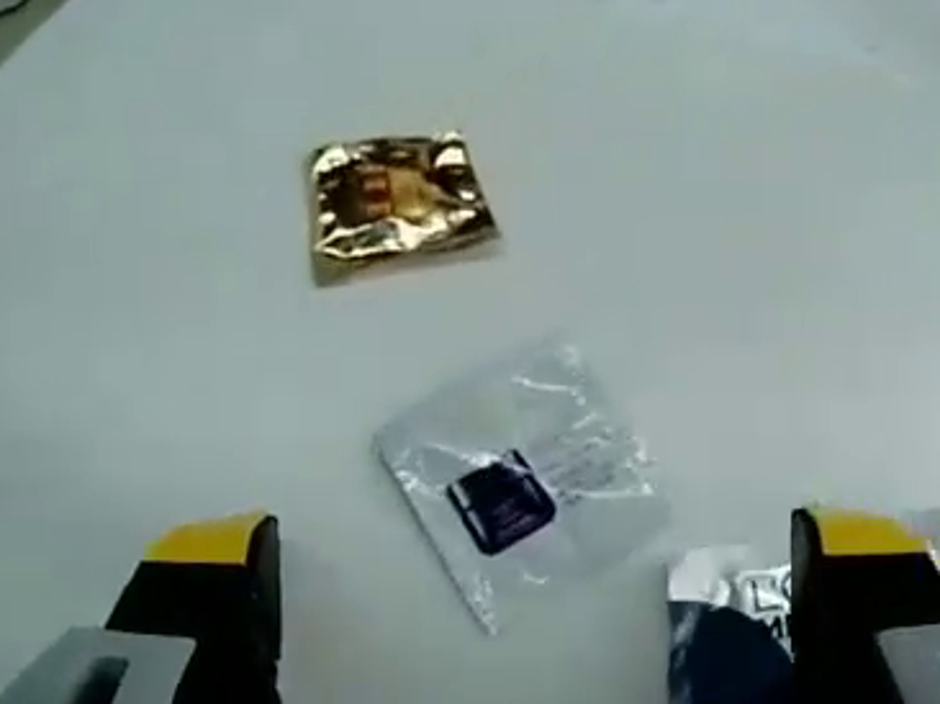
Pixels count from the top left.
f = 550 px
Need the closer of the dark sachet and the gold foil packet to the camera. The dark sachet.
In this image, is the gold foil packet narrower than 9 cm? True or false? True.
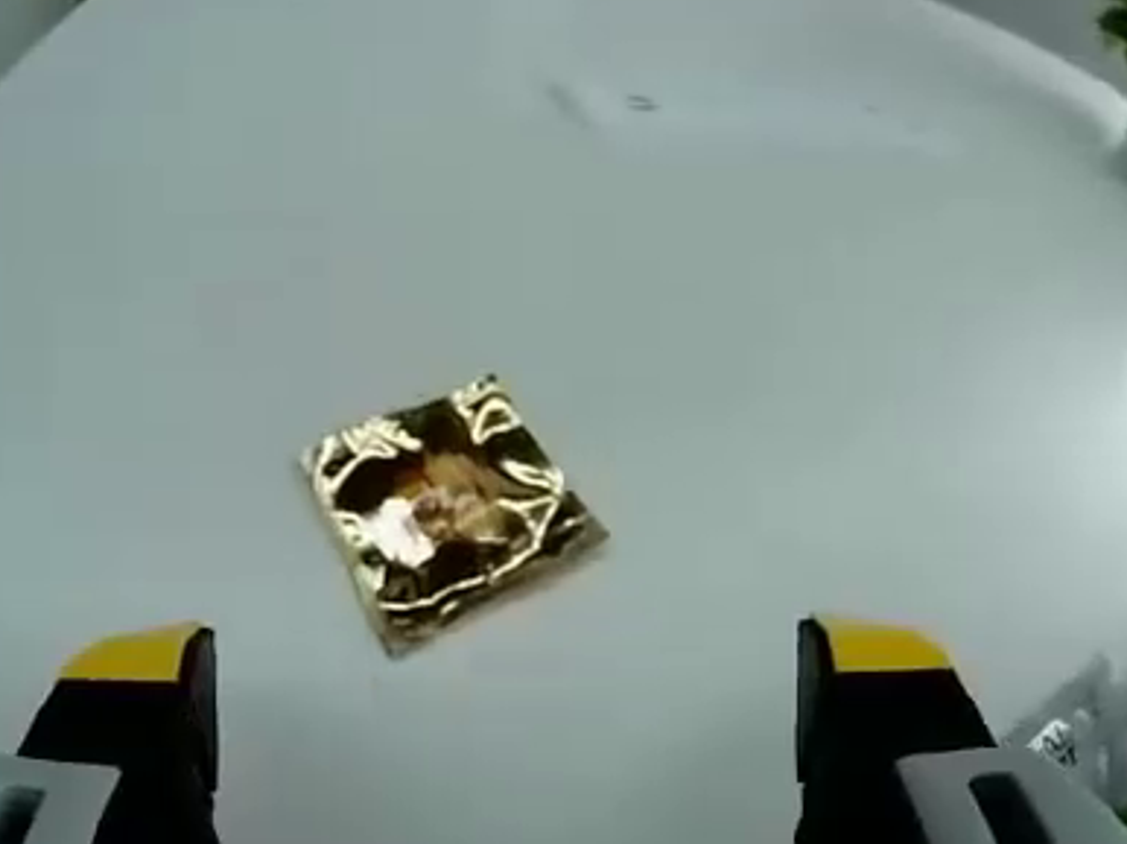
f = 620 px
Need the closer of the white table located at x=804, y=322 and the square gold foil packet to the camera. The square gold foil packet.
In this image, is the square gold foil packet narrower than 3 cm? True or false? False.
